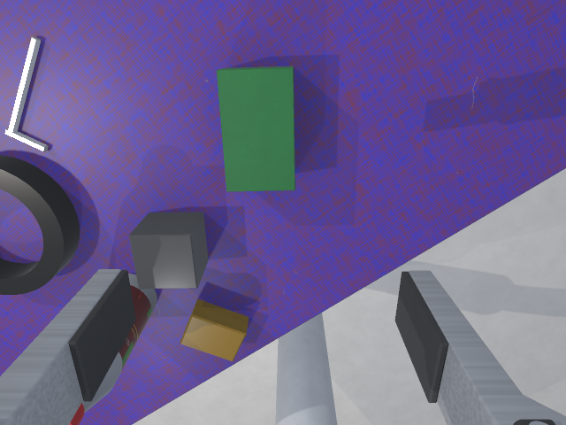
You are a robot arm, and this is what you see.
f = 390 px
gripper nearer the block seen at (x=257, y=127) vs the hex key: the block
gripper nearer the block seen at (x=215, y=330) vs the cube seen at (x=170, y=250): the cube
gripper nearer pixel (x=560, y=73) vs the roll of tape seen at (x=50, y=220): the roll of tape
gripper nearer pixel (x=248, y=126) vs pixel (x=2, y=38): pixel (x=248, y=126)
